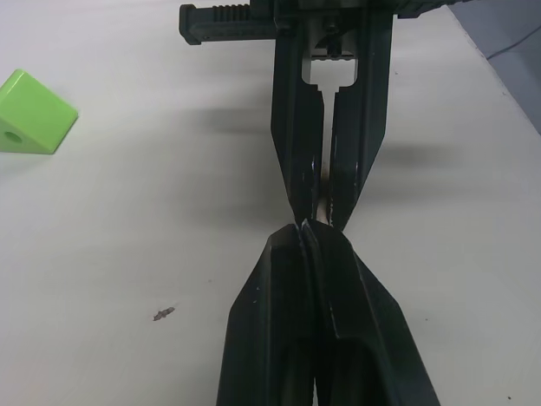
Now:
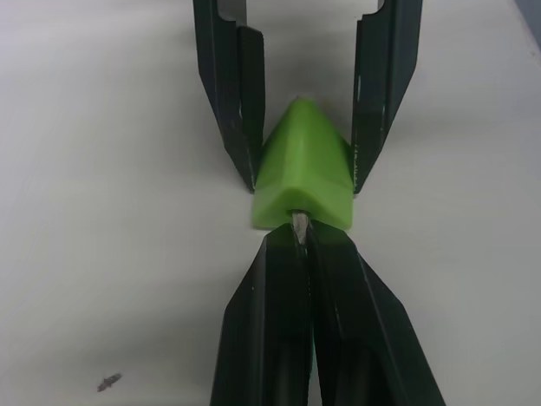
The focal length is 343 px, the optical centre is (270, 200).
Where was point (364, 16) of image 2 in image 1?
moved
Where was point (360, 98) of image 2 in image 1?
moved
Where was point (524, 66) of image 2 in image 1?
[497, 93]
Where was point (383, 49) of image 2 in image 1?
moved
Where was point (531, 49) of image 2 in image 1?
[501, 83]
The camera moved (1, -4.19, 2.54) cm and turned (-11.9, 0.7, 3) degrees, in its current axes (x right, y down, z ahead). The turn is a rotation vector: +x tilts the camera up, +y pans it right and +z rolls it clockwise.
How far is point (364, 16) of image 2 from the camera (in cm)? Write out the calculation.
Match in image 1: it moved, so can't triangulate
Depth by eye ≈ 8.6 cm
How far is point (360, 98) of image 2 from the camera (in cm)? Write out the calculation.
Match in image 1: it moved, so can't triangulate
Depth by eye ≈ 9.1 cm
